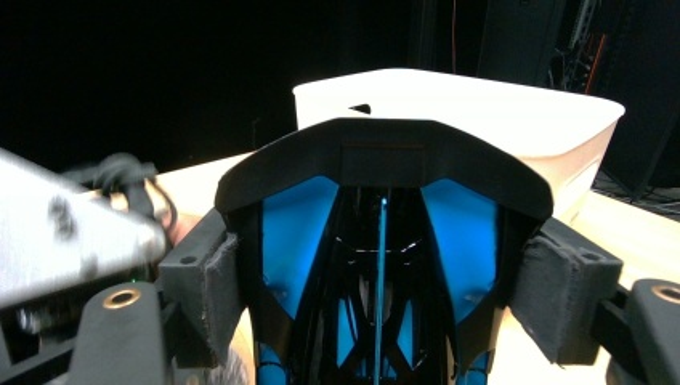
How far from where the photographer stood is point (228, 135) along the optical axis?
116.9 centimetres

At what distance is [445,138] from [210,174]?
503mm

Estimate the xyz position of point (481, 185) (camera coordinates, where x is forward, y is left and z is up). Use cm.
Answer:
(6.8, -2.8, 0.1)

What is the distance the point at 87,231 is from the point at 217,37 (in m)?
1.079

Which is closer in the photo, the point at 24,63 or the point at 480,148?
the point at 480,148

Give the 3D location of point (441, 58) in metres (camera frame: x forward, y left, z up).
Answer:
(1.522, -0.448, 0.586)

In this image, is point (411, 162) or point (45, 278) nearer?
point (411, 162)

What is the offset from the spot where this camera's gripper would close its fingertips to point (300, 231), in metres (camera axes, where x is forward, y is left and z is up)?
(-0.037, 0.017, -0.002)

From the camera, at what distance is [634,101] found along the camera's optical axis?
1.514 m

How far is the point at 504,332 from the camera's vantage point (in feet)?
0.879

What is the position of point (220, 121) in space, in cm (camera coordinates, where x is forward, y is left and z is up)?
(113.4, 38.7, 23.2)

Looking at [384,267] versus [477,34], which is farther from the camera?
[477,34]

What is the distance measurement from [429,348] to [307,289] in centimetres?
3.2

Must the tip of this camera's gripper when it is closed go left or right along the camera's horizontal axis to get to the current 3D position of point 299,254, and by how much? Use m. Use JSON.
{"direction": "left", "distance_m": 0.018}

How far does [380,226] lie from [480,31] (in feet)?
5.502

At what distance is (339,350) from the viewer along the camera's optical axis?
0.082 metres

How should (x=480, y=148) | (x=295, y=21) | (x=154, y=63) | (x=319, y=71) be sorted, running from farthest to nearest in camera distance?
(x=319, y=71) > (x=295, y=21) > (x=154, y=63) > (x=480, y=148)

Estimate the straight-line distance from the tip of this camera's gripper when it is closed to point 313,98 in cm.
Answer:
23.2

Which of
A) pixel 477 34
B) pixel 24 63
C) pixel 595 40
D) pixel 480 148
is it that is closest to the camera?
pixel 480 148

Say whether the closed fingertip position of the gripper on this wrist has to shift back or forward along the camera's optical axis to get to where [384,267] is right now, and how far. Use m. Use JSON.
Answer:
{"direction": "back", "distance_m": 0.035}

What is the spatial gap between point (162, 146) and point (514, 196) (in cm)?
113.5

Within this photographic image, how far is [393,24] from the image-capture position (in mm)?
1413

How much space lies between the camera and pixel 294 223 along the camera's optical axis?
0.246 ft

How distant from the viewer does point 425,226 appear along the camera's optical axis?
0.244 ft

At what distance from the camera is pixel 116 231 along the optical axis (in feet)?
0.369

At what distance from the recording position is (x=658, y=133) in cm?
138.8
